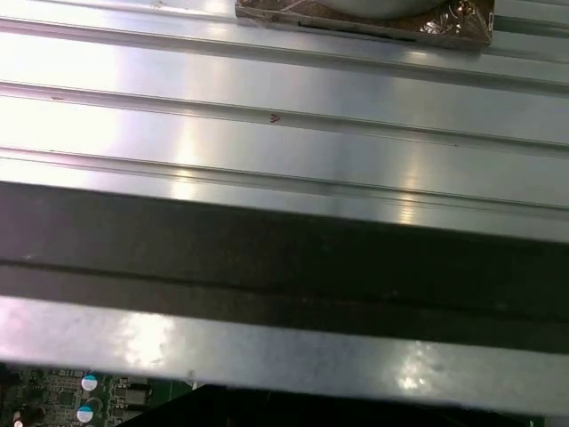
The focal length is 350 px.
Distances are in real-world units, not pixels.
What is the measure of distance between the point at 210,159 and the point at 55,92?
104 millimetres

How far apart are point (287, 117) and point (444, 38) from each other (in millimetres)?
107

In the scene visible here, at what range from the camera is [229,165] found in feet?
0.706

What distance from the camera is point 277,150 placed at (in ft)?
0.712

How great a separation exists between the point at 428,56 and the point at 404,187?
0.085 meters

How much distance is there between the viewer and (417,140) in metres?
0.218

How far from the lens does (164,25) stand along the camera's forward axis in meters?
0.219

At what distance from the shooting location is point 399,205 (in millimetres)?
217

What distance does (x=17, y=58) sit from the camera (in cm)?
21.4

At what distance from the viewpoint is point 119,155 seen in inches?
8.40

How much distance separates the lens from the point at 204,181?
0.216m

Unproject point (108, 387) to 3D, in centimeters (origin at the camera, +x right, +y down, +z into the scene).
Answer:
(-8.8, 8.6, 17.7)

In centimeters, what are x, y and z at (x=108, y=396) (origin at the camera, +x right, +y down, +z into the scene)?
(-8.8, 9.1, 17.7)

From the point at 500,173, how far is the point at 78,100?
0.867ft

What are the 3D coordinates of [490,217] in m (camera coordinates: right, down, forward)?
(0.129, 0.000, 0.218)

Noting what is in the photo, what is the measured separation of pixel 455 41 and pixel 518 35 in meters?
0.048

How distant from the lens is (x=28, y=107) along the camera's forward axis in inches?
8.39

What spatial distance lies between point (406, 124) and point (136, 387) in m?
0.212
